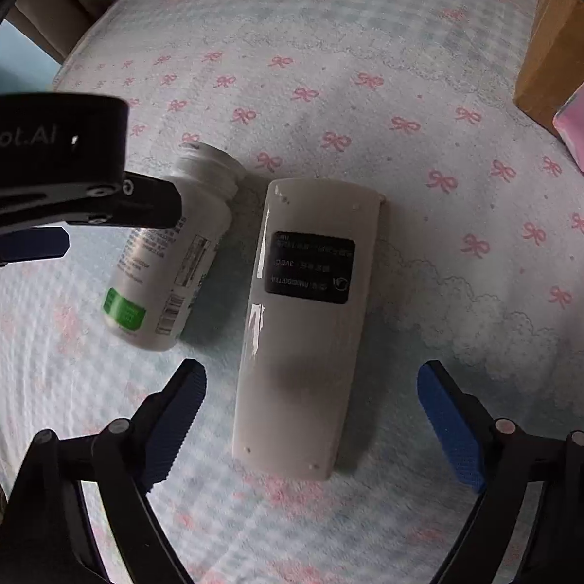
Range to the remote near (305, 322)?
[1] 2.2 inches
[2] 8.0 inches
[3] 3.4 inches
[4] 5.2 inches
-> [4] 5.2 inches
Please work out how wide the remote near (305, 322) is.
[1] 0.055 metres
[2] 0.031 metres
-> [1] 0.055 metres
